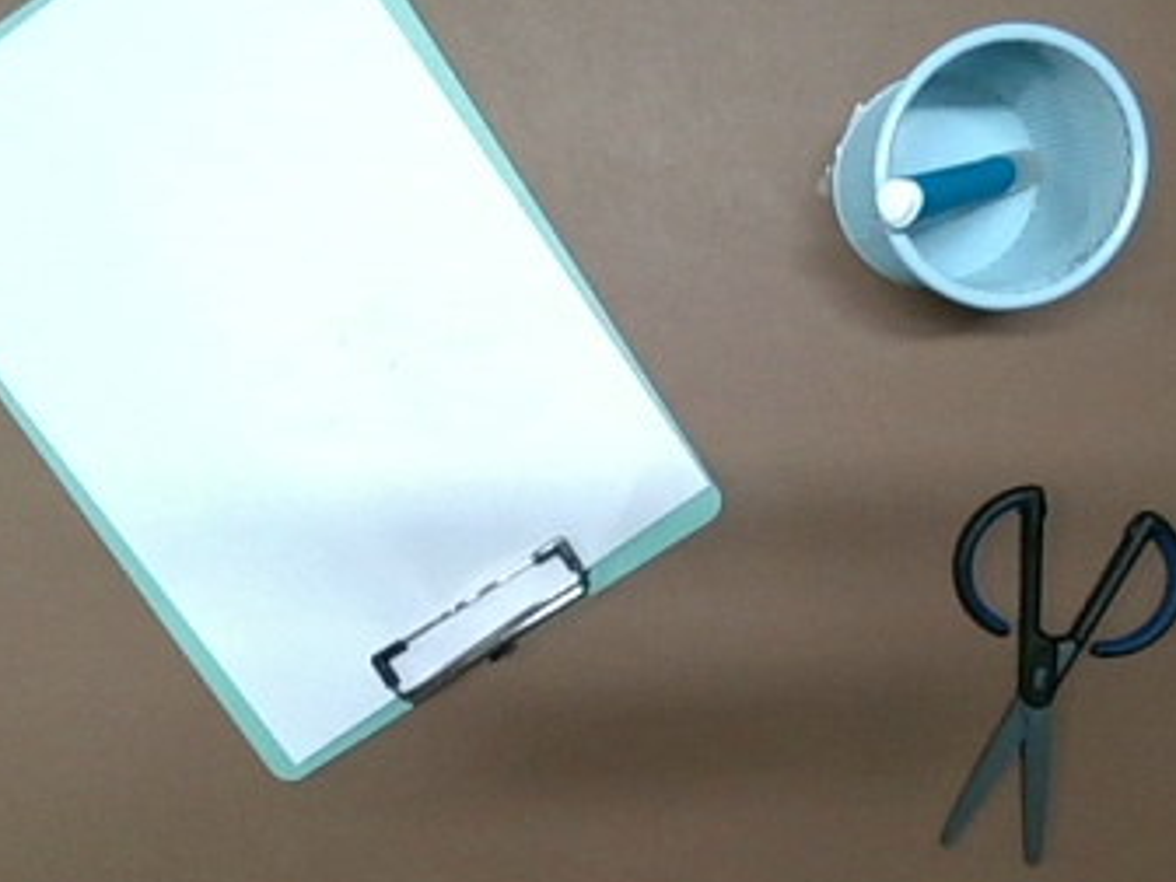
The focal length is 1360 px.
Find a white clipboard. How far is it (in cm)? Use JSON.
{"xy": [204, 201], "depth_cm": 52.6}
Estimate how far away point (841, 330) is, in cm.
54.2
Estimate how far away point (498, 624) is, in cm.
55.5
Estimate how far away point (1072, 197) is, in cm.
48.6
